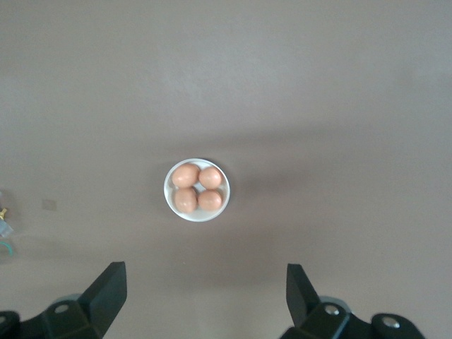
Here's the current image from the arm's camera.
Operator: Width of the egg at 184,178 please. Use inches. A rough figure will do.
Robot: ~2 inches.
